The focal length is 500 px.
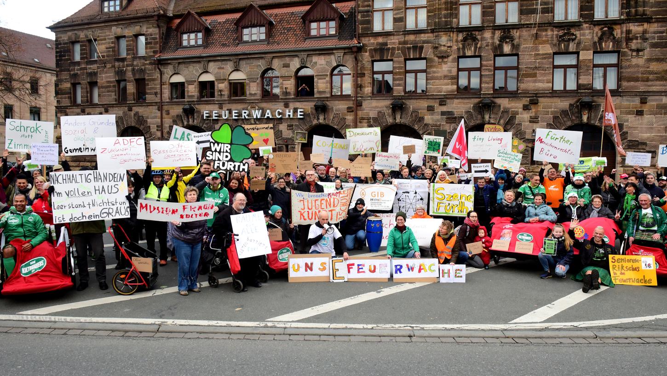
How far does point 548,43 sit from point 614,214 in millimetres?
13823

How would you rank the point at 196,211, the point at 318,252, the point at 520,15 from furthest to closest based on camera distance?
the point at 520,15 > the point at 318,252 > the point at 196,211

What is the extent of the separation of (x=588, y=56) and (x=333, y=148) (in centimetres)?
1304

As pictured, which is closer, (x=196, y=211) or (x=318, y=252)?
(x=196, y=211)

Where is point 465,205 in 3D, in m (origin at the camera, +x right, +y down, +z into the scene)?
(3.21, 0.42, 12.06)

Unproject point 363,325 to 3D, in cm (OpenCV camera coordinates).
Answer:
(40, 184, 670)

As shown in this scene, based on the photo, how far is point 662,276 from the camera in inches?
341

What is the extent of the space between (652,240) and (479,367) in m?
5.48

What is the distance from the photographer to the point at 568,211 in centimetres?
1031

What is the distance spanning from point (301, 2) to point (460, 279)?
69.8ft

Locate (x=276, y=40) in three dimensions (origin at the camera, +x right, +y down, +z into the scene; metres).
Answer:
(-2.95, -7.64, 25.83)

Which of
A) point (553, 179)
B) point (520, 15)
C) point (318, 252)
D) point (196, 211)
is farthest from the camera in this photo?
point (520, 15)

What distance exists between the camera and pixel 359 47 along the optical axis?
2412 cm

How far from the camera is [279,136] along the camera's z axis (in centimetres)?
2562

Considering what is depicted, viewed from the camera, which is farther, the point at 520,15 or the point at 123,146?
the point at 520,15

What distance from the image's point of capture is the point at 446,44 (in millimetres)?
23219

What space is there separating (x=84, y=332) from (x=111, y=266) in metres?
3.87

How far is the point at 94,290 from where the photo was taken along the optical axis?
8.34m

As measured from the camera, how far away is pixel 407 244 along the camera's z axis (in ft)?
31.3

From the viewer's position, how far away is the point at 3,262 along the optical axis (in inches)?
291

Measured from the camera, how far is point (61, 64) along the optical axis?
2941cm

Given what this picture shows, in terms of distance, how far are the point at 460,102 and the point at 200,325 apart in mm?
19196

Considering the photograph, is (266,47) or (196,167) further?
(266,47)
